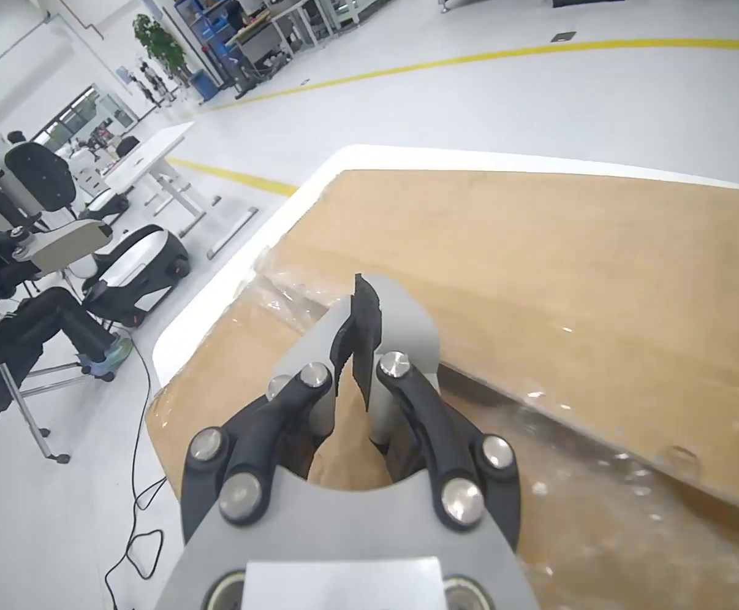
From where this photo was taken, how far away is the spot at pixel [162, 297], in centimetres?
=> 186.2
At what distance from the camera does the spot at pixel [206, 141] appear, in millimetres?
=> 3619
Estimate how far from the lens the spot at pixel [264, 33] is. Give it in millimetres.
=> 4041
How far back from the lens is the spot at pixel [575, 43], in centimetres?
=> 150.8
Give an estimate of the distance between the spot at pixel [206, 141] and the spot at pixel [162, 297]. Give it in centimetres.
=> 281.9
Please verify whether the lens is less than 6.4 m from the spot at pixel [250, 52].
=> Yes
